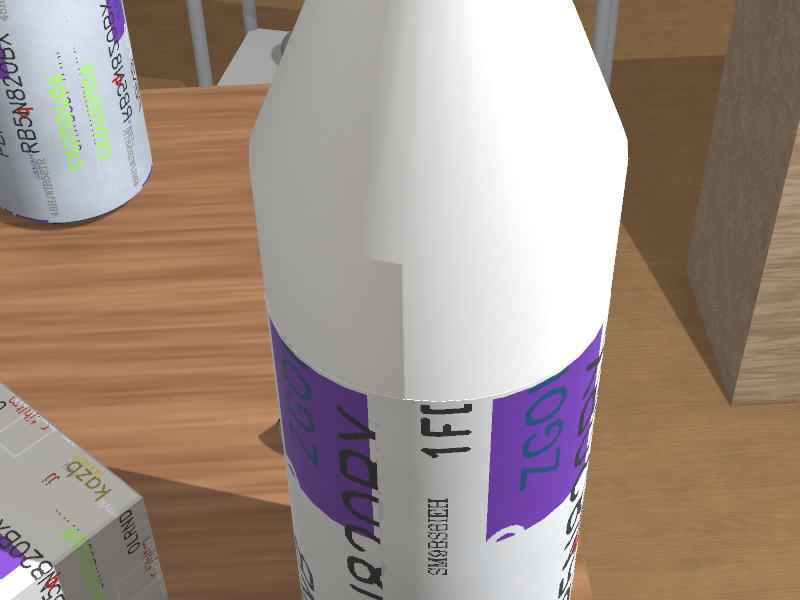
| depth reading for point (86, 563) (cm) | 32.4 |
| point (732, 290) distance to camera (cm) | 162.5 |
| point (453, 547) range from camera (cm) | 28.4 |
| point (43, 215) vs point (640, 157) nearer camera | point (43, 215) |
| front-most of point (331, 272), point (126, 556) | point (331, 272) |
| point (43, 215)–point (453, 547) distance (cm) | 29.7 |
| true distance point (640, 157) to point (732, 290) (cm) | 48.9 |
